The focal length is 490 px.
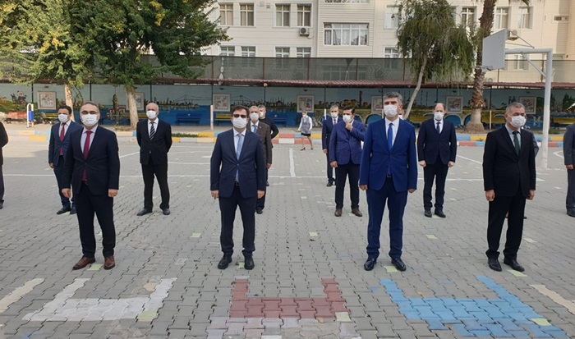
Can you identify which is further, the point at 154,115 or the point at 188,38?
the point at 188,38

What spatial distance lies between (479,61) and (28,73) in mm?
25516

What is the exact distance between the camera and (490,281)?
5613 millimetres

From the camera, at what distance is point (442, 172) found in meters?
9.01

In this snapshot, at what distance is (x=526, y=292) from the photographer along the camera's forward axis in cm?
526

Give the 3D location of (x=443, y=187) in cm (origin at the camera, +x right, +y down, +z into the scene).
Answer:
(289, 34, 908)

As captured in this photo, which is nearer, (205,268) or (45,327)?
(45,327)

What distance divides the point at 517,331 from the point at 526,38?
1544 inches

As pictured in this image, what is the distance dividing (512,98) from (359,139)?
30122 millimetres

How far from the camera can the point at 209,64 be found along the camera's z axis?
102 ft

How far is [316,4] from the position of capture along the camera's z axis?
37625 millimetres

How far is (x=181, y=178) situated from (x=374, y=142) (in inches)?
327

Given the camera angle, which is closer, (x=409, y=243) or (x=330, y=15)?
(x=409, y=243)

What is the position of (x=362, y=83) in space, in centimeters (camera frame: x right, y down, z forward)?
(485, -556, 3153)

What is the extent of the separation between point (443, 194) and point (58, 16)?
898 inches

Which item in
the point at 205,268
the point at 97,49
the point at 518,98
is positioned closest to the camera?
the point at 205,268

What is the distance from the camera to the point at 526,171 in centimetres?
598

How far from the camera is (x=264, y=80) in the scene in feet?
103

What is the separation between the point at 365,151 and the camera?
6.11 m

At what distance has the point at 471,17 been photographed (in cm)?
3819

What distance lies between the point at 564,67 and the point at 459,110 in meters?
7.04

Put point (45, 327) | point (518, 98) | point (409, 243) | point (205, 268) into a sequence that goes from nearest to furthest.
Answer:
point (45, 327) → point (205, 268) → point (409, 243) → point (518, 98)

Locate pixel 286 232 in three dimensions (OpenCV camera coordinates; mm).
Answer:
(-20, 1010, 7805)
